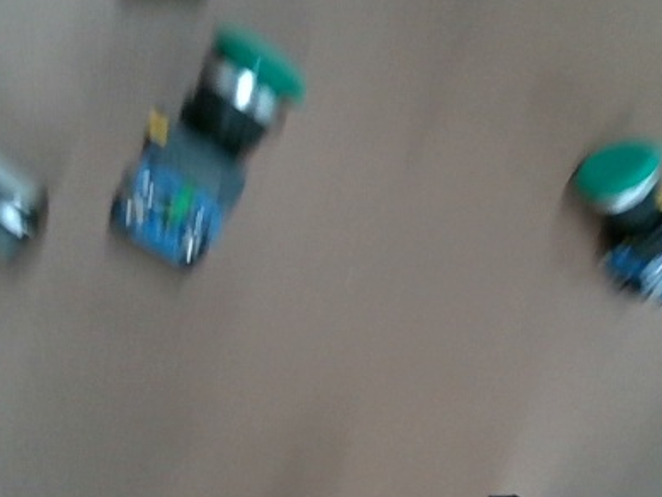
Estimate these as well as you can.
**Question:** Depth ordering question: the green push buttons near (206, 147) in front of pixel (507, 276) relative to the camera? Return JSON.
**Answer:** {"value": true}

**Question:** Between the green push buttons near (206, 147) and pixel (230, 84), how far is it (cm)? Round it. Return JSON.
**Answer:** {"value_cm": 2}

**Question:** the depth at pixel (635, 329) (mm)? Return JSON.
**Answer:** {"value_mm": 356}

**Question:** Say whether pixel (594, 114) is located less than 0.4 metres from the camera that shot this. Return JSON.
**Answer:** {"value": true}

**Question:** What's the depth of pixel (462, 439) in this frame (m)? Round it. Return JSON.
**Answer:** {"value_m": 0.32}

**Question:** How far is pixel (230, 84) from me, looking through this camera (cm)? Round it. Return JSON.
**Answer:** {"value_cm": 22}

